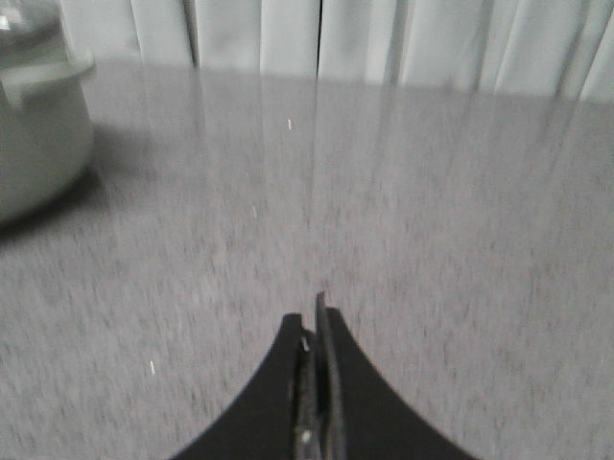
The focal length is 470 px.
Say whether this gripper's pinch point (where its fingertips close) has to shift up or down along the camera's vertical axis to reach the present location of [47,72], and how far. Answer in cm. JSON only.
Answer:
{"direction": "up", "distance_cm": 12.9}

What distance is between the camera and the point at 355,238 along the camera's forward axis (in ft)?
1.230

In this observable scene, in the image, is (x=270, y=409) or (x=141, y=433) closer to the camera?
(x=270, y=409)

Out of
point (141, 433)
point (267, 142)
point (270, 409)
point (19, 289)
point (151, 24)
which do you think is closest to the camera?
point (270, 409)

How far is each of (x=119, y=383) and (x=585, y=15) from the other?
2.315 feet

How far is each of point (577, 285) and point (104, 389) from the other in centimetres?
31.5

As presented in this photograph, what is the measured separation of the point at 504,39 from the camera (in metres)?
0.666

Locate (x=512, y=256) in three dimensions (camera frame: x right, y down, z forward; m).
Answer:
(0.160, 0.029, 0.364)

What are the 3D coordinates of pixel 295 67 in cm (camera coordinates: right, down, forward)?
(-1.2, -23.6, 73.7)

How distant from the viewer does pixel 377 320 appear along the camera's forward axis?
0.987 ft

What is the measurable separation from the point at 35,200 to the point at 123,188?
0.078 m

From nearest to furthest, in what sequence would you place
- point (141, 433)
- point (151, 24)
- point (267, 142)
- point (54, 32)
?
point (141, 433)
point (54, 32)
point (267, 142)
point (151, 24)

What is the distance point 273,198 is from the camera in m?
0.420

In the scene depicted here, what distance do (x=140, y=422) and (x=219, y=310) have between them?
82 mm

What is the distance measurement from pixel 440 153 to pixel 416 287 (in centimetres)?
23.1

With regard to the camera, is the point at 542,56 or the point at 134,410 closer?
the point at 134,410

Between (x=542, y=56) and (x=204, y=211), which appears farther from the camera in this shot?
(x=542, y=56)

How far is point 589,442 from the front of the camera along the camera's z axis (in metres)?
0.238

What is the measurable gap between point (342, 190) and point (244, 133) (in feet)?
0.522

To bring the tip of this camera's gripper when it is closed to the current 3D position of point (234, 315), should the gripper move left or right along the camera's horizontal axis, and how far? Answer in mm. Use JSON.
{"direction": "left", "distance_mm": 47}

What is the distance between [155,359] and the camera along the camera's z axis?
26.9cm

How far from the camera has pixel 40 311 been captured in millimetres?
295

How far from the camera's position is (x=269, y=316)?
29.9cm

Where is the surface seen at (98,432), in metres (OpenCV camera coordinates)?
(-0.100, 0.104, 0.231)

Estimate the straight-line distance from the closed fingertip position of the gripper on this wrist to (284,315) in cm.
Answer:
18.7

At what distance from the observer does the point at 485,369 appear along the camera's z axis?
0.896 feet

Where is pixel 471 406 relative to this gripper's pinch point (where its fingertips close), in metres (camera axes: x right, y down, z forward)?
(0.086, 0.068, 0.136)
